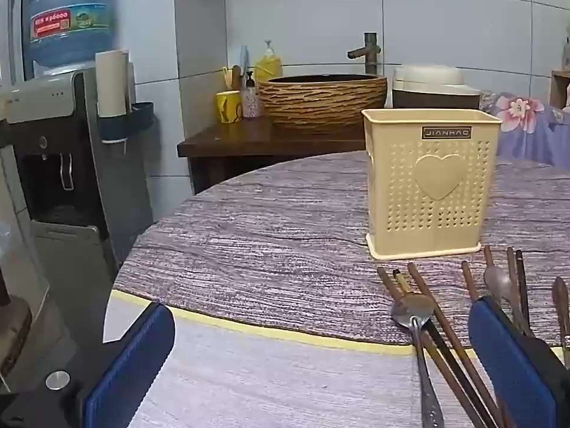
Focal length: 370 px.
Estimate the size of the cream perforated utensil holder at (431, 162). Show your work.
True size ≈ 16.6 cm
Edge pixels: (431, 109), (435, 255)
Size in pixels = sqrt((435 - 431)^2 + (255 - 109)^2) = 146 px
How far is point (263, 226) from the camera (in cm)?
47.6
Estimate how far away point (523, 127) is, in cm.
81.8
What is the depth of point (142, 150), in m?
1.045
